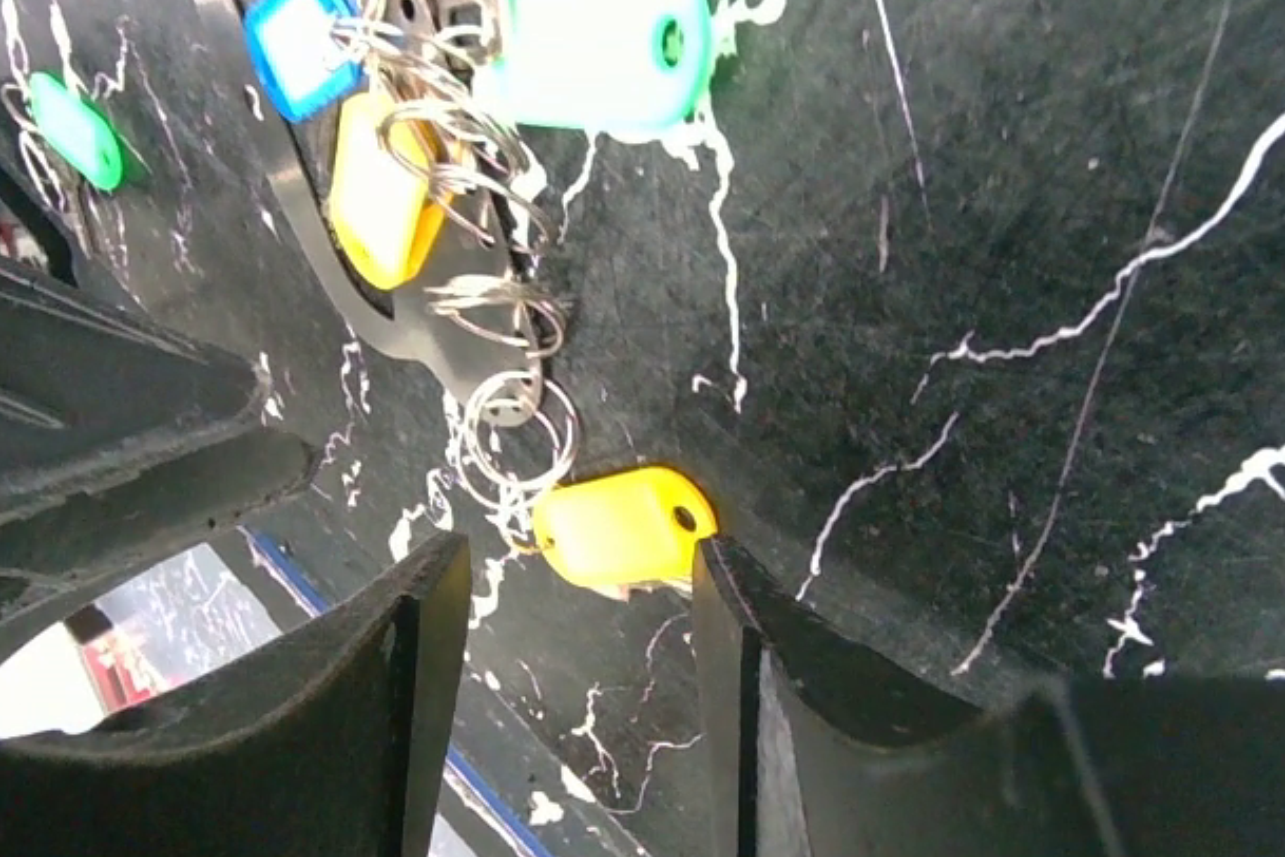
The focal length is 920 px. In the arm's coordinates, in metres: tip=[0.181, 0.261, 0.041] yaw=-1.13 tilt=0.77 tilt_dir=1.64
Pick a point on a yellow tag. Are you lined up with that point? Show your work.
Yellow tag: pixel (625, 522)
Where the gripper would land if it went straight down: (683, 471)
Gap right in the picture: about -0.011 m
Gap up in the picture: about -0.016 m
Picture right, in the arm's axes = (cos(yaw), sin(yaw)) = (cos(-1.13), sin(-1.13)) = (0.427, -0.904)
Picture up, in the arm's axes = (-sin(yaw), cos(yaw)) = (0.904, 0.427)
Move = gap right * picture right + gap up * picture up = -0.011 * (0.427, -0.904) + (-0.016) * (0.904, 0.427) = (-0.019, 0.003) m
Target = tip + move = (0.181, 0.261) + (-0.019, 0.003) = (0.162, 0.264) m
Distance to move = sqrt((-0.019)^2 + 0.003^2) = 0.019 m
Lined up (within 0.02 m)? 0.019 < 0.02, so yes
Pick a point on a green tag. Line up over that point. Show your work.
Green tag: pixel (79, 136)
Where the gripper would land if it went straight down: (683, 471)
Gap right in the picture: about -0.225 m
Gap up in the picture: about 0.017 m
Picture right, in the arm's axes = (cos(yaw), sin(yaw)) = (cos(-1.13), sin(-1.13)) = (0.427, -0.904)
Picture up, in the arm's axes = (-sin(yaw), cos(yaw)) = (0.904, 0.427)
Move = gap right * picture right + gap up * picture up = -0.225 * (0.427, -0.904) + 0.017 * (0.904, 0.427) = (-0.081, 0.211) m
Target = tip + move = (0.181, 0.261) + (-0.081, 0.211) = (0.100, 0.472) m
Distance to move = sqrt((-0.081)^2 + 0.211^2) = 0.226 m
Lined up to begin with (within 0.02 m)? 0.226 >= 0.02, so no
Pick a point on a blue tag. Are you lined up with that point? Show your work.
Blue tag: pixel (309, 74)
Where the gripper would land if it went straight down: (683, 471)
Gap right in the picture: about -0.082 m
Gap up in the picture: about 0.058 m
Picture right, in the arm's axes = (cos(yaw), sin(yaw)) = (cos(-1.13), sin(-1.13)) = (0.427, -0.904)
Picture up, in the arm's axes = (-sin(yaw), cos(yaw)) = (0.904, 0.427)
Move = gap right * picture right + gap up * picture up = -0.082 * (0.427, -0.904) + 0.058 * (0.904, 0.427) = (0.017, 0.099) m
Target = tip + move = (0.181, 0.261) + (0.017, 0.099) = (0.198, 0.360) m
Distance to move = sqrt(0.017^2 + 0.099^2) = 0.100 m
Lined up (within 0.02 m)? 0.100 >= 0.02, so no
